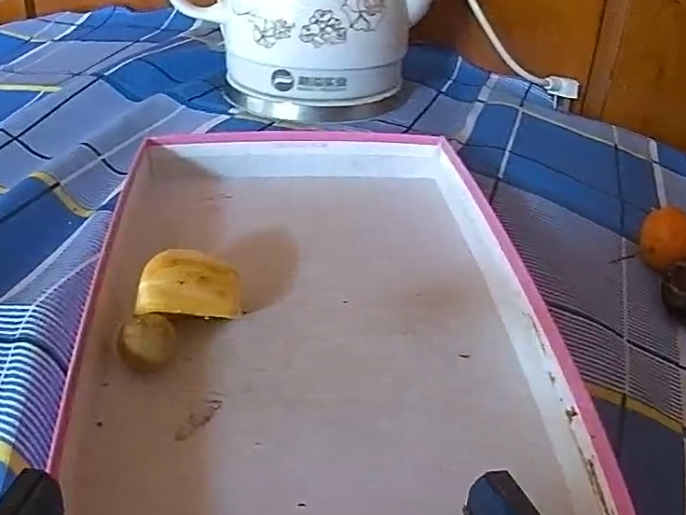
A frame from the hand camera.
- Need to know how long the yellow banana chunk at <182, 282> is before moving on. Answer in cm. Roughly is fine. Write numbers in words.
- Four centimetres
